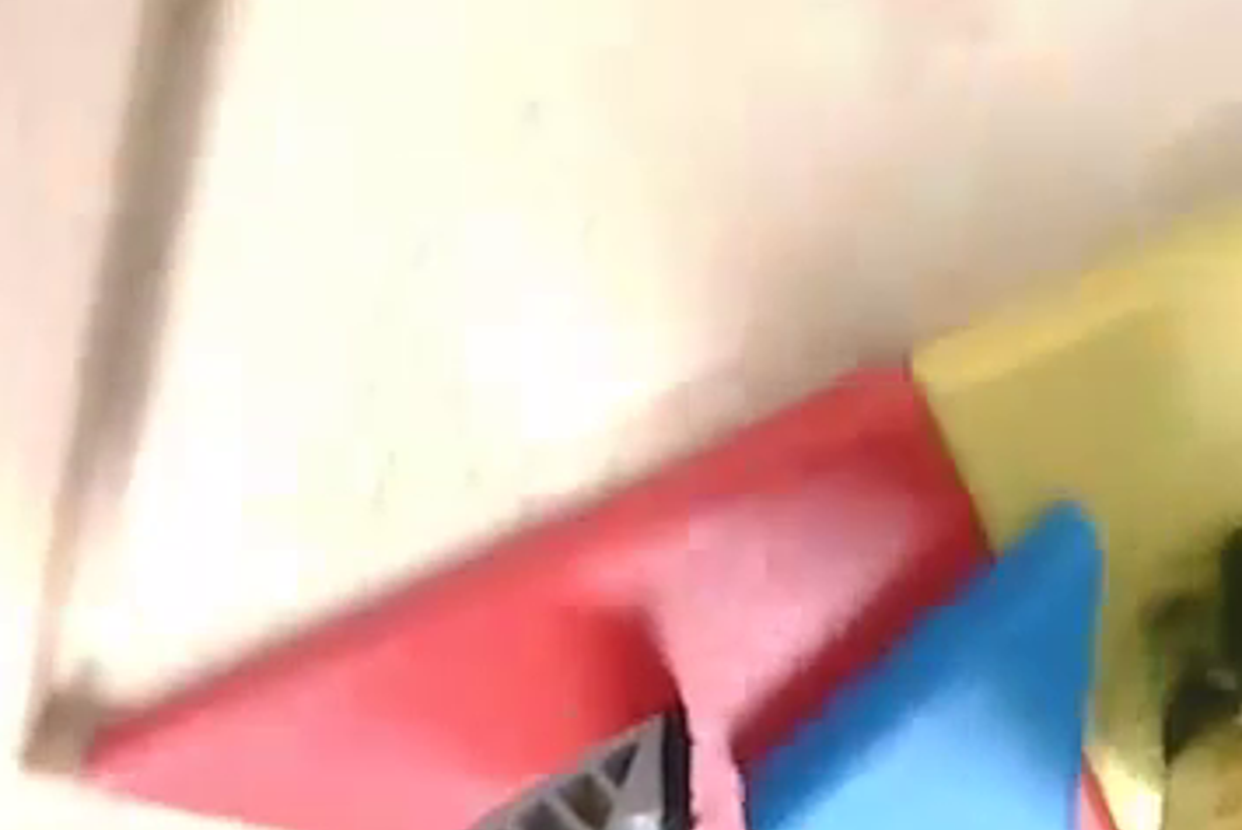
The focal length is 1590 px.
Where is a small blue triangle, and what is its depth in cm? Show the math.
Position in the image: (914, 803)
Edge pixels: (785, 744), (1078, 774)
Size in pixels = √((1078 − 785)² + (774 − 744)²) = 295 px
Actual size ≈ 2.3 cm
Depth = focal length × actual size ÷ size in pixels = 1590 × 2.3 ÷ 295 = 12.4 cm
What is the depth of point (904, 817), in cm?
12.2
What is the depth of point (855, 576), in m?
0.117
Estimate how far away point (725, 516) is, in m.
0.113
